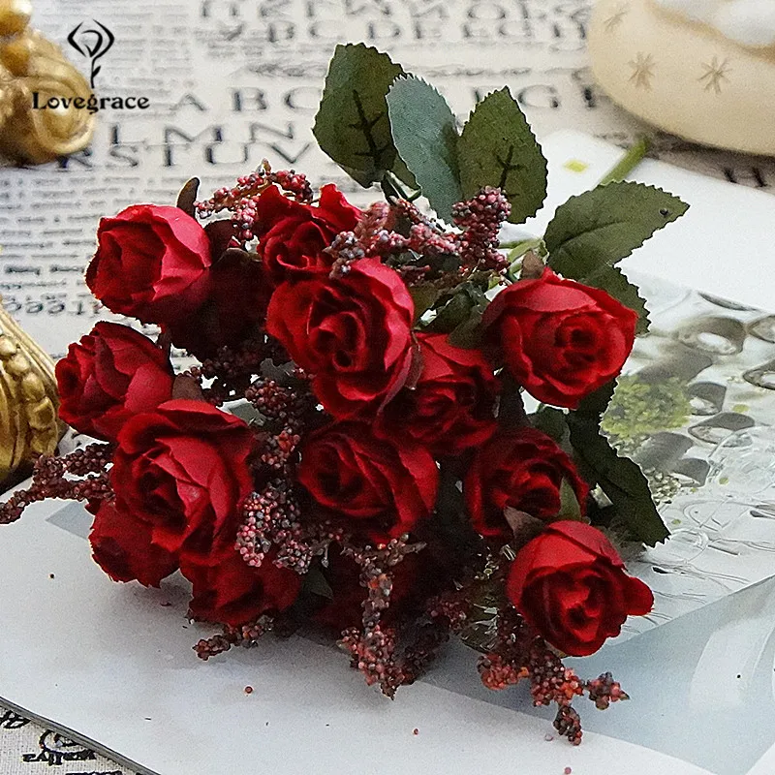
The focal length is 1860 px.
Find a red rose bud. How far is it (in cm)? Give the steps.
Pixel: (560, 336)
Opposite edges: (486, 311), (626, 359)
Size in pixels = √((626 - 486)² + (359 - 311)²) = 148 px
Actual size ≈ 3.5 cm
Depth = focal length × actual size / size in pixels = 1860 × 3.5 / 148 = 44.0 cm
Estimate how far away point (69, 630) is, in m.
0.50
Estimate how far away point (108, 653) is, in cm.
49.0
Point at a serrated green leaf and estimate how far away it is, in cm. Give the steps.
Pixel: (609, 236)
Opposite edges: (563, 275), (656, 188)
Size in pixels = √((656 - 563)² + (275 - 188)²) = 127 px
Actual size ≈ 3.2 cm
Depth = focal length × actual size / size in pixels = 1860 × 3.2 / 127 = 46.9 cm
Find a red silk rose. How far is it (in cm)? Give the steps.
Pixel: (348, 334)
Opposite edges: (317, 278), (383, 406)
Size in pixels = √((383 - 317)² + (406 - 278)²) = 144 px
Actual size ≈ 3.3 cm
Depth = focal length × actual size / size in pixels = 1860 × 3.3 / 144 = 42.6 cm
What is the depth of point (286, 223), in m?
0.46
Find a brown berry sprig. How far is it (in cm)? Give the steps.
Pixel: (376, 603)
Opposite edges: (380, 546), (384, 694)
Size in pixels = √((384 - 380)² + (694 - 546)²) = 148 px
Actual size ≈ 3.6 cm
Depth = focal length × actual size / size in pixels = 1860 × 3.6 / 148 = 45.2 cm
